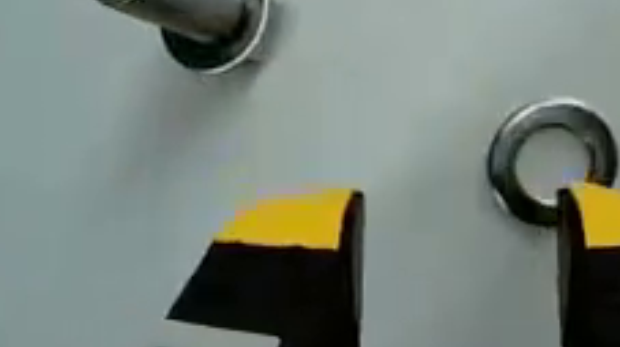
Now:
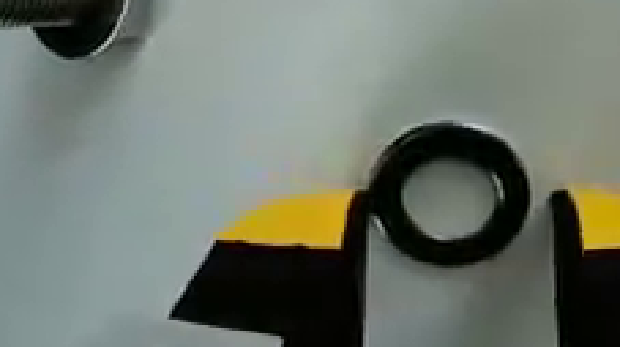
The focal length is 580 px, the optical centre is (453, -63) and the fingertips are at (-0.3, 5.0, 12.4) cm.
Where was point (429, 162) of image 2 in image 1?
[538, 134]
